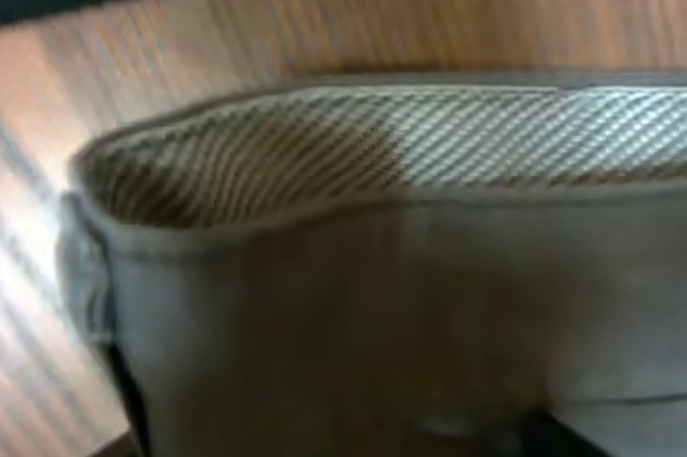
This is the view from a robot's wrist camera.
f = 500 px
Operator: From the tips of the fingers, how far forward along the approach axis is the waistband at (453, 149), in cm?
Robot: around 0.8 cm
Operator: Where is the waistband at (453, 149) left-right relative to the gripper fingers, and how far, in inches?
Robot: right 0.6 in
